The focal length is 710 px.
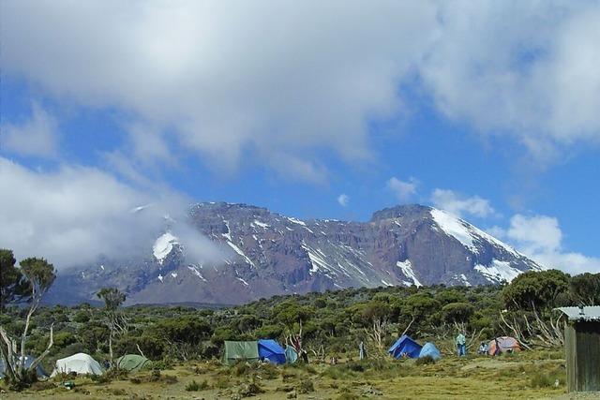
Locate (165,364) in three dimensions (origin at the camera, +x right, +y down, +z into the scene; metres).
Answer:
(-7.96, 9.77, 41.88)

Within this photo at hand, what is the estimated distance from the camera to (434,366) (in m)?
36.8

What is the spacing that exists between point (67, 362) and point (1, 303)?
5.86 meters

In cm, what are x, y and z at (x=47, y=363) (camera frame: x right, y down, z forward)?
(-1527, 991, 4275)

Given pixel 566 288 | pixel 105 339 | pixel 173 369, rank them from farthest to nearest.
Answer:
pixel 105 339
pixel 566 288
pixel 173 369

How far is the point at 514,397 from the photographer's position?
74.0ft

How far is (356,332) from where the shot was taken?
203 feet

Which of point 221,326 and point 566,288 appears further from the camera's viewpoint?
point 221,326

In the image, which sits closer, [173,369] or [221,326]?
[173,369]

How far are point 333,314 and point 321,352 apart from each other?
22.0 meters

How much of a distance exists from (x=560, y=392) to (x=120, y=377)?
1966 centimetres

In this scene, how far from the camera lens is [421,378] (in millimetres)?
30906

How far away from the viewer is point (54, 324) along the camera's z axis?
69062 millimetres

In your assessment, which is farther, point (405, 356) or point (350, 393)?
point (405, 356)

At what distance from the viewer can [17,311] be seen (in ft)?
232

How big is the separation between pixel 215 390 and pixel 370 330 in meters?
32.4

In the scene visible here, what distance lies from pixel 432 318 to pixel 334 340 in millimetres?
11208

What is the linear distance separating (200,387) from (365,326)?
36234mm

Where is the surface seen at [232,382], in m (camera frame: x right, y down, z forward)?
(-2.95, 8.05, 31.14)

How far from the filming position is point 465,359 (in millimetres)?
40969

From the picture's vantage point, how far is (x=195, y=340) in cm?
5803

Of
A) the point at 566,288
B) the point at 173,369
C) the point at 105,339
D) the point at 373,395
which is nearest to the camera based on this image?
the point at 373,395

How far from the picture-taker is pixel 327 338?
5969cm
